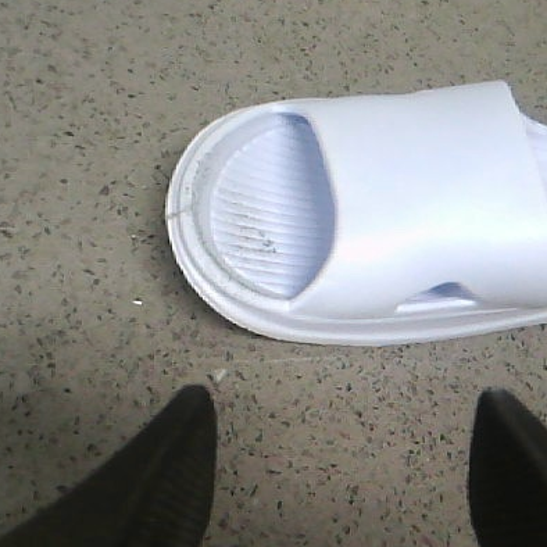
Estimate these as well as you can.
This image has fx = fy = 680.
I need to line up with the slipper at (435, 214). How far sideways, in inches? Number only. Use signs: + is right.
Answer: +1.2
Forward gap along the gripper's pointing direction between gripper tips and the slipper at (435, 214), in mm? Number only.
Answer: 118
